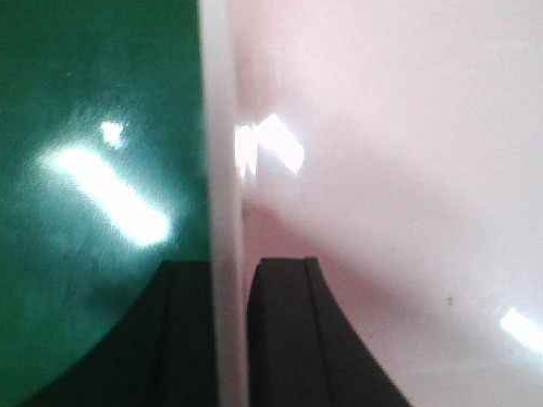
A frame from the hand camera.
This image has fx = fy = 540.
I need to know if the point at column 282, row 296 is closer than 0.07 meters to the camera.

no

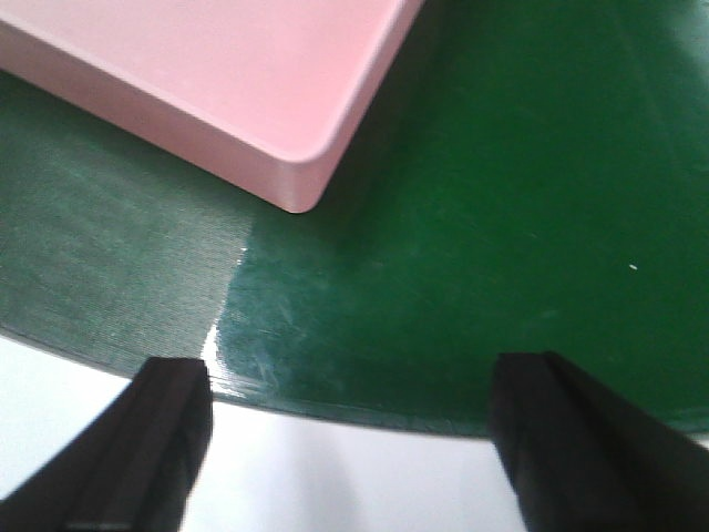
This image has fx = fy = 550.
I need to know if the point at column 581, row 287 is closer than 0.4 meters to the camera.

yes

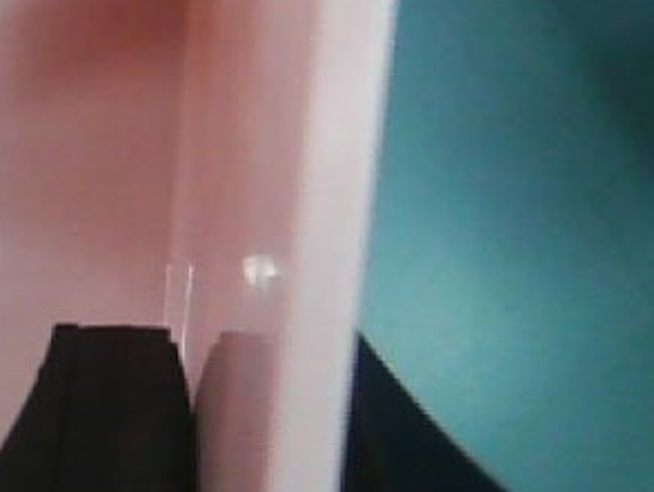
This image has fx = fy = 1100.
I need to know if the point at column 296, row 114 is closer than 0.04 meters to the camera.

no

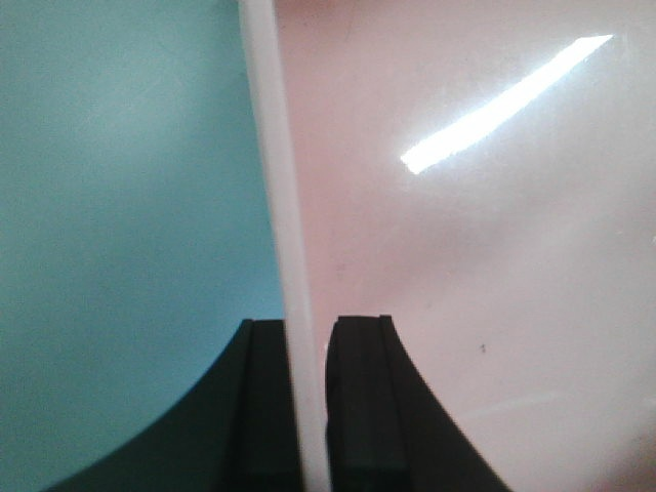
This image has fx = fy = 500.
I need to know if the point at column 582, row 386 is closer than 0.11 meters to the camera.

no

